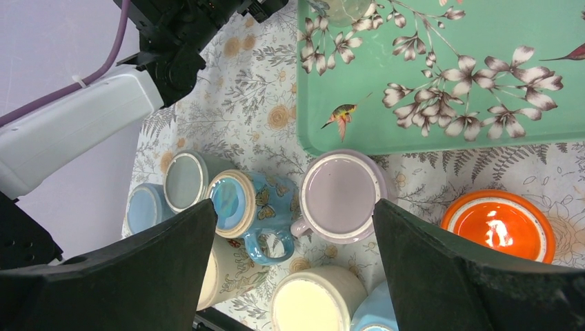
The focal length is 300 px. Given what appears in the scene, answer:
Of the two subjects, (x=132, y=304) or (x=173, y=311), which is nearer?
(x=132, y=304)

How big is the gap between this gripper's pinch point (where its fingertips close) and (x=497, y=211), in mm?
198

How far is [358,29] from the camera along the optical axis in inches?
16.43

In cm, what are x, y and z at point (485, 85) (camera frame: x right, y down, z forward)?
(21.3, -9.3, 33.1)

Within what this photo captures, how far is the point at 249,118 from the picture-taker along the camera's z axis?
510mm

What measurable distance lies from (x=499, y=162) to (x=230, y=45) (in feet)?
1.53

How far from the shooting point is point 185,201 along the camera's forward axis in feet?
1.46

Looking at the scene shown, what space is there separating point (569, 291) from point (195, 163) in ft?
1.45

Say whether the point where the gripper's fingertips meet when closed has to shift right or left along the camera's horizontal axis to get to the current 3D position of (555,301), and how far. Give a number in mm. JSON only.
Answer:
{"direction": "right", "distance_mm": 43}

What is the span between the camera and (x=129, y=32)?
68.0 cm

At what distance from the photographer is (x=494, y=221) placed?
0.25 metres

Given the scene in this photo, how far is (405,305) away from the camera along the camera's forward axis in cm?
10.8

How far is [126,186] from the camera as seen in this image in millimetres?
723

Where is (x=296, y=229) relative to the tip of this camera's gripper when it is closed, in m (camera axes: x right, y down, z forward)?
(0.003, 0.056, 0.211)

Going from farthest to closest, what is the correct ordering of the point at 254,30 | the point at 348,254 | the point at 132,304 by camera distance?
the point at 254,30, the point at 348,254, the point at 132,304

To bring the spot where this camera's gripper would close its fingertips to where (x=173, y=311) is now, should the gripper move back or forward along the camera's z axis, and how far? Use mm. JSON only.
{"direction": "back", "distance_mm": 50}

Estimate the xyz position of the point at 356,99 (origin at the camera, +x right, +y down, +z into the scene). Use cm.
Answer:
(8.3, -9.5, 40.9)

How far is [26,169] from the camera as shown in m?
0.27

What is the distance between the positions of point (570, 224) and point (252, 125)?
0.42 metres

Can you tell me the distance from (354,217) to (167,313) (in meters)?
0.24

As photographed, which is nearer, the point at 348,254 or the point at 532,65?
the point at 532,65

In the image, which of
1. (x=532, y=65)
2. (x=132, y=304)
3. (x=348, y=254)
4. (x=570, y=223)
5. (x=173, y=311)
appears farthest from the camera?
(x=348, y=254)

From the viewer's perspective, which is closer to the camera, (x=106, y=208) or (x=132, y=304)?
(x=132, y=304)

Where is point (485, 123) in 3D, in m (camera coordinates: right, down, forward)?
(0.210, -0.050, 0.327)

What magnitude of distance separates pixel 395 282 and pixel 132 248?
95 mm

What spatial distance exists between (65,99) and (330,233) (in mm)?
304

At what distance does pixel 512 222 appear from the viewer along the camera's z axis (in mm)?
243
